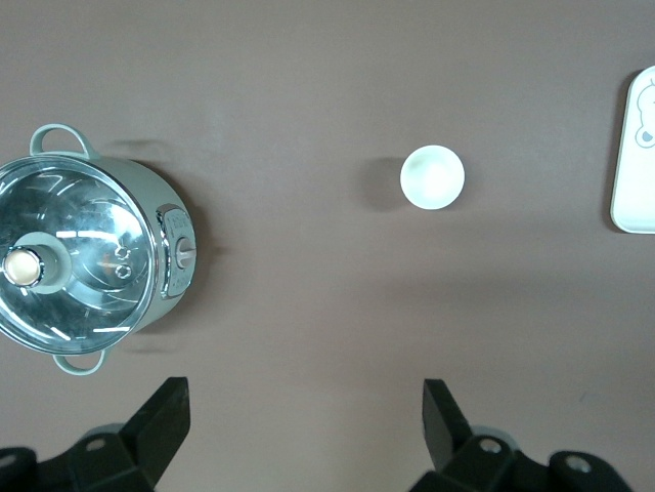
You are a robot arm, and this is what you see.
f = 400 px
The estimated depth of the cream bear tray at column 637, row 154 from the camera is 0.540 m.
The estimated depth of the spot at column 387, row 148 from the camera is 0.560 m.
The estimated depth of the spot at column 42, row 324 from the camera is 0.485 m.
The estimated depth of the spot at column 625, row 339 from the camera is 0.585 m.
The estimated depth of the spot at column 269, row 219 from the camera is 0.584 m.
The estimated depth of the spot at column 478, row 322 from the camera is 0.592 m.
